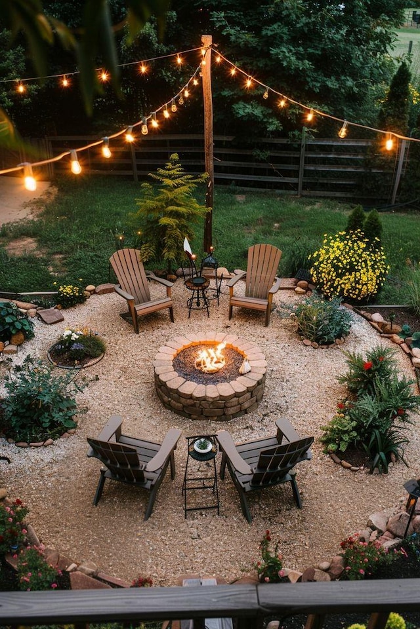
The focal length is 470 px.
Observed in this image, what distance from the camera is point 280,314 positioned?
6.74m

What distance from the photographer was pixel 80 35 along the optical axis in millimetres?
535

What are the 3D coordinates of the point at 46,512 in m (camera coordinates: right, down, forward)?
(-1.33, 1.62, 3.84)

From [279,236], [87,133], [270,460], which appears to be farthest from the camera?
[87,133]

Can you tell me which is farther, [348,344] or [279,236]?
[279,236]

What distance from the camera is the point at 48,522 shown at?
3750mm

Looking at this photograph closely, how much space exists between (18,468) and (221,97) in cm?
1023

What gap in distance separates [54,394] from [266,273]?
11.3ft

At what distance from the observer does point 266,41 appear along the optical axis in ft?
34.6

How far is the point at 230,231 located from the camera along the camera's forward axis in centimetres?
952

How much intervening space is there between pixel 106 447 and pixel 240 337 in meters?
2.77

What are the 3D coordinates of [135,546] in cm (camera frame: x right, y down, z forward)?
(-56, 176, 356)

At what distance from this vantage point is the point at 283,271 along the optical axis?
7.75m

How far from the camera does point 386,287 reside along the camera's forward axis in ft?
24.0

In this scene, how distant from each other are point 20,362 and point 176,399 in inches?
84.0

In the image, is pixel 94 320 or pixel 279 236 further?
pixel 279 236

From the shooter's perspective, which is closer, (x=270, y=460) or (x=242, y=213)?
(x=270, y=460)

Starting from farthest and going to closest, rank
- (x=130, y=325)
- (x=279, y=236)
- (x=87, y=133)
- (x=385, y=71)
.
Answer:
(x=87, y=133) > (x=385, y=71) > (x=279, y=236) > (x=130, y=325)

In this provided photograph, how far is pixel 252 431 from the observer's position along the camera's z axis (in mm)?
4766

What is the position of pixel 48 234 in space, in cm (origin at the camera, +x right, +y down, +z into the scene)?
(-318, -157, 926)

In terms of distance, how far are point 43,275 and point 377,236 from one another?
17.4 feet

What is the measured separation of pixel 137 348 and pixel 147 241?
1817 millimetres

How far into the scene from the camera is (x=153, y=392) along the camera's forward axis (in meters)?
5.29
